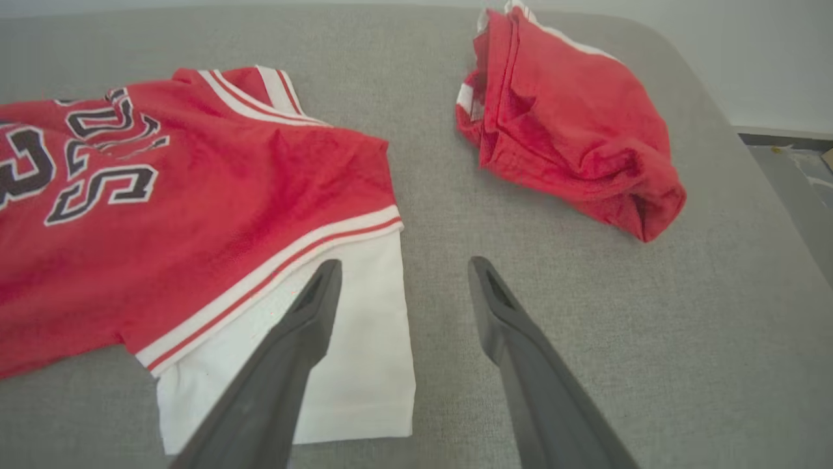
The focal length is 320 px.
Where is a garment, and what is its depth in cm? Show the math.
Location: (559, 119)
Edge pixels: (476, 69), (686, 194)
Apparent span = sqrt((686 - 476)**2 + (194 - 69)**2) = 244 px
Physical span ~ 16.1 cm
Distance from the camera = focal length * physical span / apparent span = 320 * 16.1 / 244 = 21.1 cm
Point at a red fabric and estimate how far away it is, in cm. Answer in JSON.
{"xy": [111, 274], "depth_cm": 17.3}
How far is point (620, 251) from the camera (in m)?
0.22
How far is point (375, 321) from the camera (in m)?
0.19
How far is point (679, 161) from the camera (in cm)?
27.2
